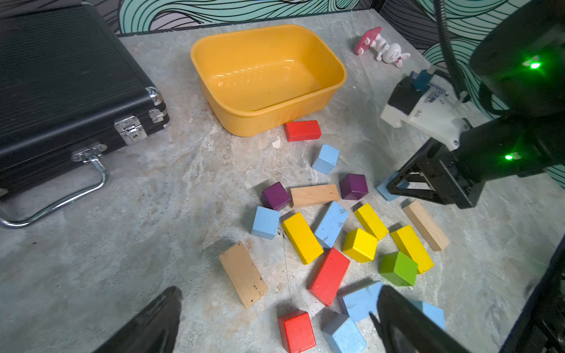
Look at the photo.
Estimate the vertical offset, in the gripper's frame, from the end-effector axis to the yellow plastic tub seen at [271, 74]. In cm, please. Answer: 8.6cm up
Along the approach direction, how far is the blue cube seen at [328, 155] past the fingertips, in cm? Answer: about 23.1cm
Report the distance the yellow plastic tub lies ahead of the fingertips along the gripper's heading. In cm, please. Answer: about 38.7cm
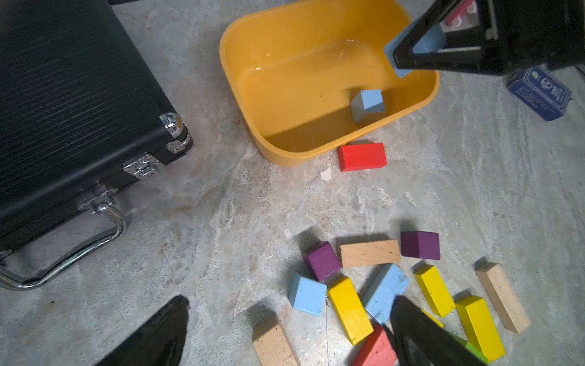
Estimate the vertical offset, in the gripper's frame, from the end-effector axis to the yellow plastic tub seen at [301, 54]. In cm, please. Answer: 11.4cm up
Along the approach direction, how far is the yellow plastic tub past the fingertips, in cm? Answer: about 28.2cm
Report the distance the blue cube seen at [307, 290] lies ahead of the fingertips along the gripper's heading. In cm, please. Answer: about 8.1cm
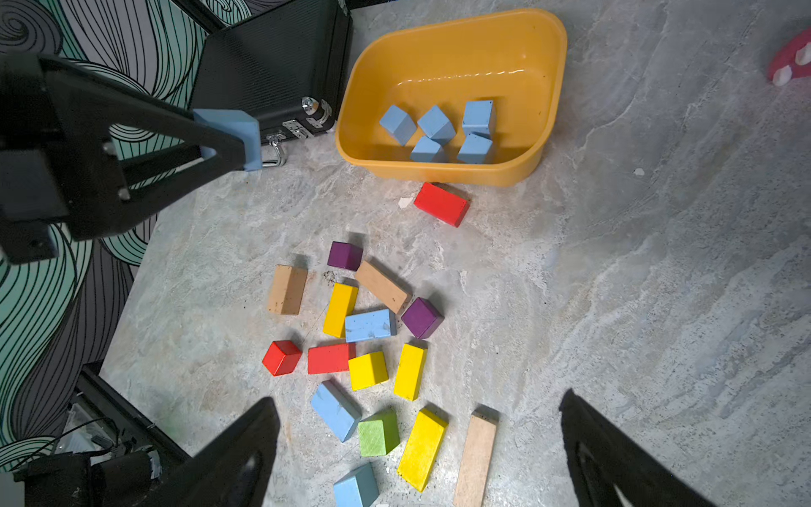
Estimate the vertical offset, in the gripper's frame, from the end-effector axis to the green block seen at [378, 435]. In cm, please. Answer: 19.6cm down
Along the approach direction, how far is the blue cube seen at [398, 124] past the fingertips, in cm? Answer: about 32.5cm
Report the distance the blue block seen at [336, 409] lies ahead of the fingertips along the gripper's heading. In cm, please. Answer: about 14.9cm
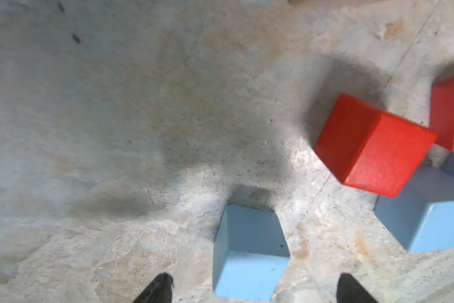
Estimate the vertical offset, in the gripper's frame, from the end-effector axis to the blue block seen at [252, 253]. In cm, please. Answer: 1.0cm up
